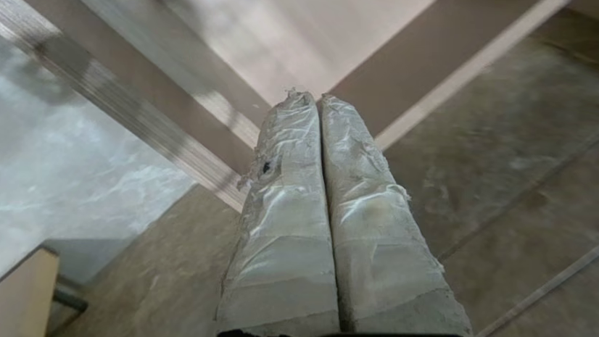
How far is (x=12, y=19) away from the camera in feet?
0.797

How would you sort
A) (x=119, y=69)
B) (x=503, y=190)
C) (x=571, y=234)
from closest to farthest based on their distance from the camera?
(x=119, y=69)
(x=571, y=234)
(x=503, y=190)

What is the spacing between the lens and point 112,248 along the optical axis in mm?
880

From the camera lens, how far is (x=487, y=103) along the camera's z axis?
0.546 metres

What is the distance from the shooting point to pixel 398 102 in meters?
0.458

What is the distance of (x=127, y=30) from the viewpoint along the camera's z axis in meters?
0.339

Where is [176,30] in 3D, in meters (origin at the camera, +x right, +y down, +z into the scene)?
(-0.117, -0.132, 0.433)

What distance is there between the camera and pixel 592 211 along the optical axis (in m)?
0.414

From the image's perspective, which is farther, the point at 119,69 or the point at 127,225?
the point at 127,225

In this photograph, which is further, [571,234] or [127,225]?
[127,225]

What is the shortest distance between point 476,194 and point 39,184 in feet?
2.222

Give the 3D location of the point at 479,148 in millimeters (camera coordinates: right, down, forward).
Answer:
(196, -22, 521)

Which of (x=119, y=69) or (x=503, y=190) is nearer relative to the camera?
(x=119, y=69)

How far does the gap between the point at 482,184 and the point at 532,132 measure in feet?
0.242

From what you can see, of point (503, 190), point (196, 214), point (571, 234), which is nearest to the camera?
point (571, 234)

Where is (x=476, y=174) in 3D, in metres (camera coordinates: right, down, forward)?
(0.186, 0.005, 0.506)

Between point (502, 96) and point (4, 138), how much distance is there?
71.2 cm

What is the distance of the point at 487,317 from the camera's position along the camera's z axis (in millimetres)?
420

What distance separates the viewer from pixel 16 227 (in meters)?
0.797

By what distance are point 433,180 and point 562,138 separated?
13.4 centimetres

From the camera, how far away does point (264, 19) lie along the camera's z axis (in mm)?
474

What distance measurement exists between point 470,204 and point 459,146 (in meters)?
0.079

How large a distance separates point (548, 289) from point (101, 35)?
15.77 inches
